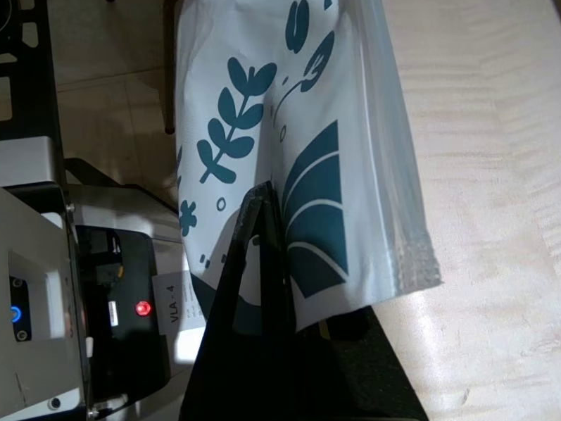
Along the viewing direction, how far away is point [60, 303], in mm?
It's roughly 404 millimetres from the lens.
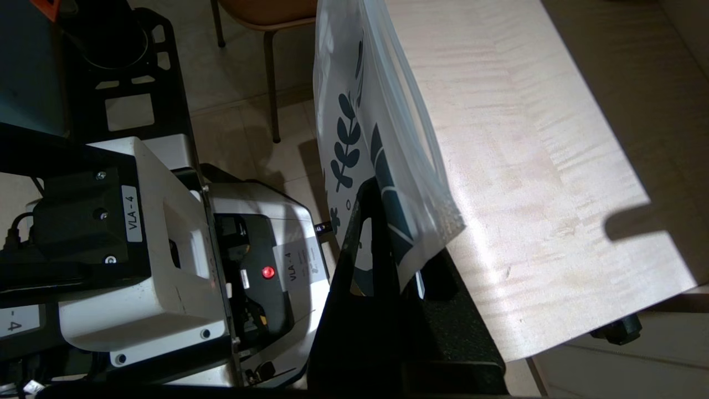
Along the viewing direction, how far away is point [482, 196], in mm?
It's roughly 329 millimetres from the lens.
